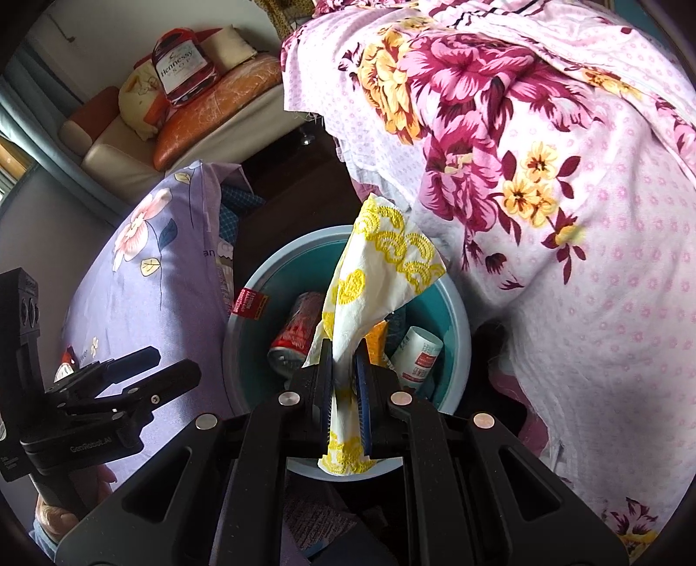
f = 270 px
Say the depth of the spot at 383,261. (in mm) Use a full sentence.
As far as I can tell, the spot at 383,261 is 111 millimeters from the camera.
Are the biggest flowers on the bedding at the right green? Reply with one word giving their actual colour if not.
Pink
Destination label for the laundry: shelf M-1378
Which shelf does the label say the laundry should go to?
The laundry should go to shelf M-1378.
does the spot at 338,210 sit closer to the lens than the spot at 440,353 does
no
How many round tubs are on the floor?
One tub.
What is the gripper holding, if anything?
It is holding a white cloth or napkin with a yellow pattern.
